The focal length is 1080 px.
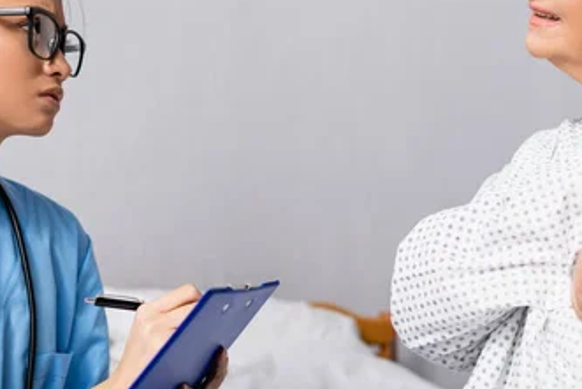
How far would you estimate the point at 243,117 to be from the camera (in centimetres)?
272

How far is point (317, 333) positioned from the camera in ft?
8.39

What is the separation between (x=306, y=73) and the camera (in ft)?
9.12

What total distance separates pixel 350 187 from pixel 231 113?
384 mm

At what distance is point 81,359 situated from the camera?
1.69 meters

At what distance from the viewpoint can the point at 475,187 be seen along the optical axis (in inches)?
116

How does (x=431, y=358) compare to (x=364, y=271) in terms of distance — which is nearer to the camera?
(x=431, y=358)

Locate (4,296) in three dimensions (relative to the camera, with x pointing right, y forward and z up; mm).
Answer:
(-406, 1539, -144)

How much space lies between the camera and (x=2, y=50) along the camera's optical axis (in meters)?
1.49

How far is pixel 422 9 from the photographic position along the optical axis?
288 cm

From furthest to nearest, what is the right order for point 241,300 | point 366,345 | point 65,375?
1. point 366,345
2. point 65,375
3. point 241,300

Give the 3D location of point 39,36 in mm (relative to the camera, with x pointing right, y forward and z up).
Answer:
(-353, 1511, 222)

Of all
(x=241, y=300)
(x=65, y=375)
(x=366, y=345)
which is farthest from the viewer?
(x=366, y=345)

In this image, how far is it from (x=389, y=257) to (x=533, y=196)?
164cm

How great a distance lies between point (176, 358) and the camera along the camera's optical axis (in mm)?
1175

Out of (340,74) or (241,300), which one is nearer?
(241,300)

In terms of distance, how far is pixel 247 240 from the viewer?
273cm

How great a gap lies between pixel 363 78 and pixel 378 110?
0.10 meters

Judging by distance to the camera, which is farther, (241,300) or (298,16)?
(298,16)

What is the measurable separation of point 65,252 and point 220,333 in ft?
1.59

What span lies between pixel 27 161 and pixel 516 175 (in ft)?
4.80

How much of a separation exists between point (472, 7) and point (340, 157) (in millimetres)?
559

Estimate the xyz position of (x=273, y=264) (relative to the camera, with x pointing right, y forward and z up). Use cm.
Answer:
(-4, 277, -18)
